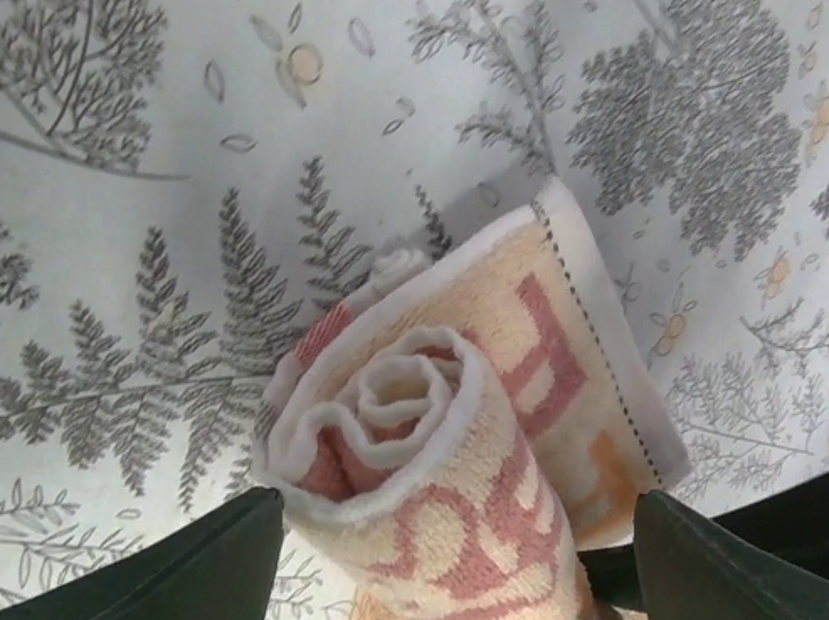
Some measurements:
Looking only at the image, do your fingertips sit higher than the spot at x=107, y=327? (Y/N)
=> N.
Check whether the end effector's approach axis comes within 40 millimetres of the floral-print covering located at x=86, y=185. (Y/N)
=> N
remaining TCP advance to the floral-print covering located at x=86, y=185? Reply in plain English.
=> Counting only the direction the gripper points, the floral-print covering located at x=86, y=185 is ahead of the jaw tips by 38 millimetres.
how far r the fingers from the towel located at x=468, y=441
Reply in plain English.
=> The Euclidean distance from the gripper fingertips to the towel located at x=468, y=441 is 14 millimetres.
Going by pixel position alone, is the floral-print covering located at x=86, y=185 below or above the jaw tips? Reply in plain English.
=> In the photo, the floral-print covering located at x=86, y=185 is above the jaw tips.
